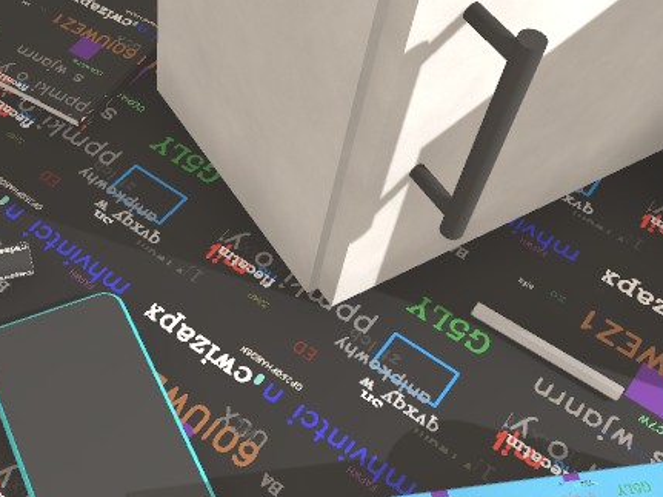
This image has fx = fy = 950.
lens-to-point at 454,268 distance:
53.2cm
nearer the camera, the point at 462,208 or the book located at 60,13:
the point at 462,208
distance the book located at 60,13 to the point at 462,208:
31.8cm
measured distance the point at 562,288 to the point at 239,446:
20.2cm
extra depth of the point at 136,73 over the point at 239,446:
13.3cm
